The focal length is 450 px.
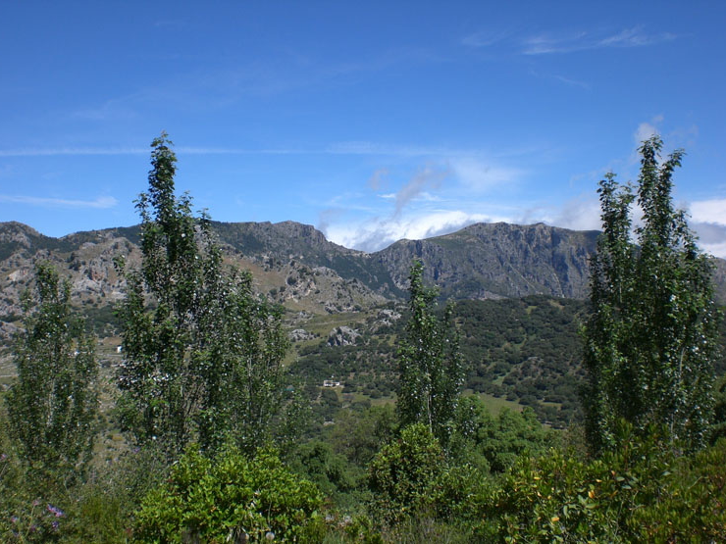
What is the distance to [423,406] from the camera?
48.1ft

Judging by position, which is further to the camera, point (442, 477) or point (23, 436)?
point (23, 436)

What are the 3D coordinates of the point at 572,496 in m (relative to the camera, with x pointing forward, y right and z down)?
(5.45, 2.53, 2.72)

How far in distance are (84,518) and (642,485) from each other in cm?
924

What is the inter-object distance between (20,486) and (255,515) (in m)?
7.23

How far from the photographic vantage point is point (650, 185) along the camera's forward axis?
1346cm

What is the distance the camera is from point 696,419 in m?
12.4

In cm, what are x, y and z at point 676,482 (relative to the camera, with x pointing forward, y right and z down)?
(522, 362, 244)

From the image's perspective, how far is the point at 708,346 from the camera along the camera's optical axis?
12.4 metres

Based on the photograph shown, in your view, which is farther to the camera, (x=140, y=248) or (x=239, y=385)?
(x=239, y=385)

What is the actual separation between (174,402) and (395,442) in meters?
5.76

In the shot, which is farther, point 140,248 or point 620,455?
point 140,248

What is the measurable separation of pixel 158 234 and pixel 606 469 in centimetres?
1095

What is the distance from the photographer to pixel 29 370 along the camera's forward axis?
18.4 meters

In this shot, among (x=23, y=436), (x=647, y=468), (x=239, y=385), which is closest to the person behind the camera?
(x=647, y=468)

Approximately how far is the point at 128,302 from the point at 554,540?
10.4m

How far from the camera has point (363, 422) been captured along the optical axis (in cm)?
4993

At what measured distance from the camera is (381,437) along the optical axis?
44878 mm

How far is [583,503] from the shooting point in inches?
201

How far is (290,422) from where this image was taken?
19721 mm

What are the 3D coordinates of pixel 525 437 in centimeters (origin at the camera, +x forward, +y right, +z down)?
(3895, 1402, 1434)

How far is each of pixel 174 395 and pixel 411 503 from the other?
20.9 ft

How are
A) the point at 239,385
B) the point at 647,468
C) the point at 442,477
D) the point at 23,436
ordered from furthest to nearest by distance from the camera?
the point at 23,436 → the point at 239,385 → the point at 442,477 → the point at 647,468
